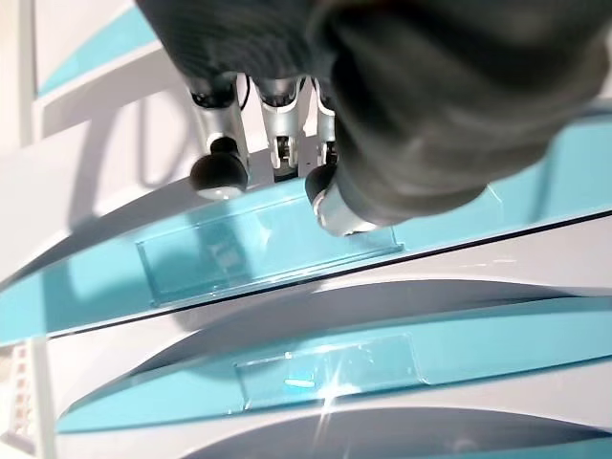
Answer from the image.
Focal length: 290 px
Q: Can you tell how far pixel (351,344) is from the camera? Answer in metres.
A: Maybe 0.149 m.
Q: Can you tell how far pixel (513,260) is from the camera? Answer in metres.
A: Maybe 0.150 m.
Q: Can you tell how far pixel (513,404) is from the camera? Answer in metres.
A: Maybe 0.139 m.
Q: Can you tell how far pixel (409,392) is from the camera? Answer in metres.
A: Maybe 0.148 m.
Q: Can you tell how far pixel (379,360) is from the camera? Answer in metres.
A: Maybe 0.148 m.
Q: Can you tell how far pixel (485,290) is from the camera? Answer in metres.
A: Maybe 0.151 m.
